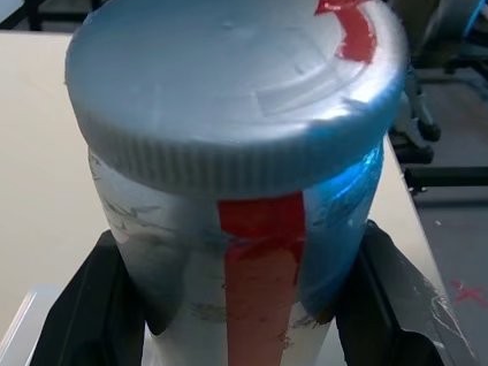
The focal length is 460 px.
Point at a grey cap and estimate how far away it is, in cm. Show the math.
Location: (239, 79)
Edge pixels: (66, 80), (402, 80)
Size in the image = 402 - 66 = 336 px
Real size ~ 4.7 cm
Distance from the camera = focal length * real size / size in the image = 460 * 4.7 / 336 = 6.4 cm
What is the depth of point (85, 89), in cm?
6.4
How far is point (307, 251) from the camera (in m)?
0.074
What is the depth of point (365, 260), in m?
0.093
